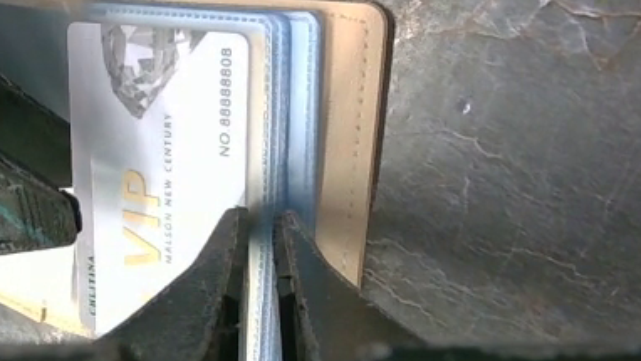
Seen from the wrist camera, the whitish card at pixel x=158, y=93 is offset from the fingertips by 2.4 centimeters to the left.
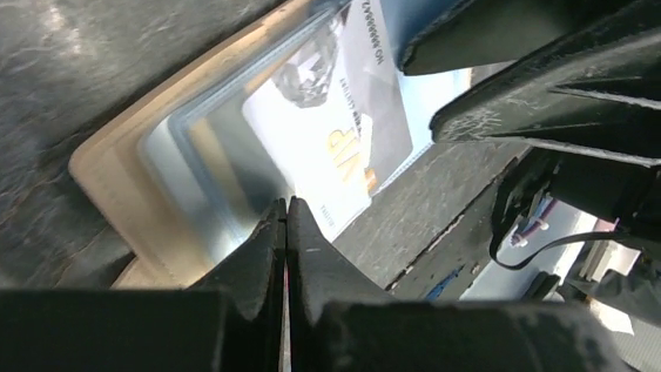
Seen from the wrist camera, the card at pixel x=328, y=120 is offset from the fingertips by 1.4 centimeters to the right.
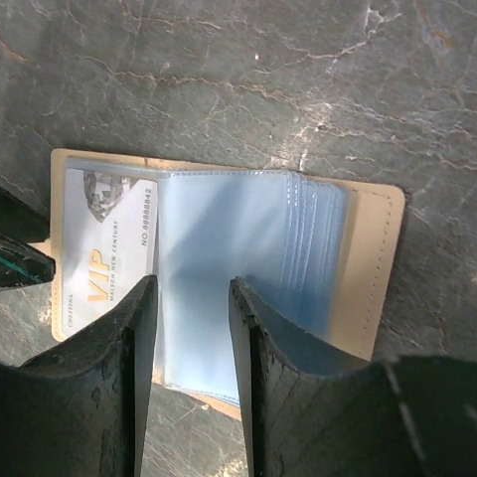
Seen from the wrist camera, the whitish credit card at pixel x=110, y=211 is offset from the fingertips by 3.9 centimeters to the left.
